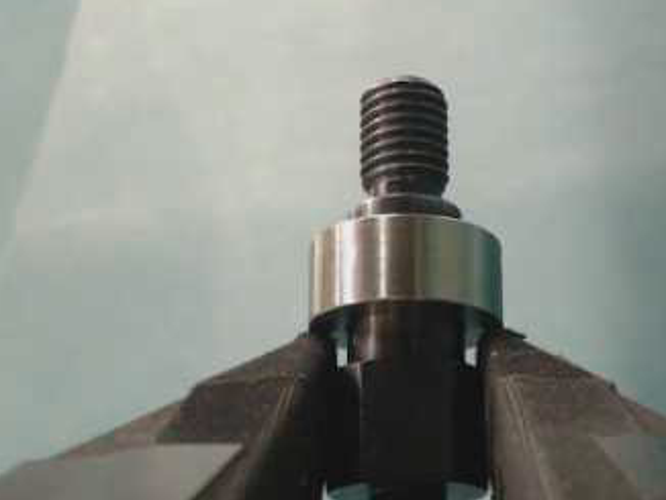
Question: How far is the spot at pixel (468,105) located from the spot at pixel (323,82) (cm)? Round it.
Answer: The distance is about 4 centimetres.

Question: Compute the depth of the spot at pixel (468,105) in camera coordinates. (in cm) Round it.
Answer: Looks like 33 centimetres.

Question: For my depth test, please say which of the spot at pixel (84,396) and the spot at pixel (168,139) is the farther object.
Answer: The spot at pixel (168,139).

Question: I'd like the distance from the camera to the spot at pixel (393,215). (in cm) Round it.
Answer: It's about 16 centimetres away.

Question: Hey, which is nearer the camera, the spot at pixel (638,286) or the spot at pixel (323,82)?
Answer: The spot at pixel (638,286), by the look of it.

Question: Find the distance between the spot at pixel (466,407) and the camera. (in cm) Round it.
Answer: 16 centimetres or so.

Question: How far is the spot at pixel (168,139) located from the spot at pixel (638,286) (cm)? Round it.
Answer: 13 centimetres

Question: What's the length of the vector from the spot at pixel (84,396) to the spot at pixel (466,407) (cm)? Round it.
Answer: Just about 16 centimetres.

